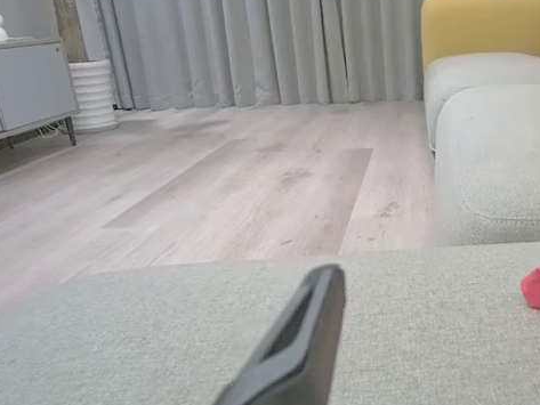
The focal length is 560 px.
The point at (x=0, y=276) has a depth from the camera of 160.4 cm.
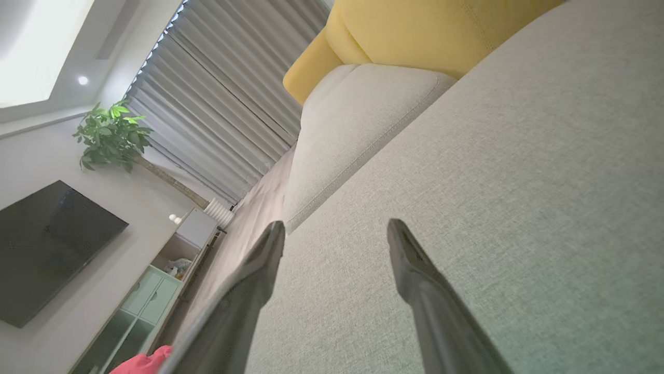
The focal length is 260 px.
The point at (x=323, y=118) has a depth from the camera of 104.0 cm.
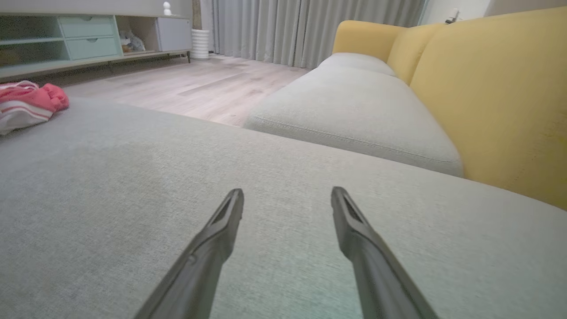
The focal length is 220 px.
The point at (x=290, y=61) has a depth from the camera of 338.5 cm.
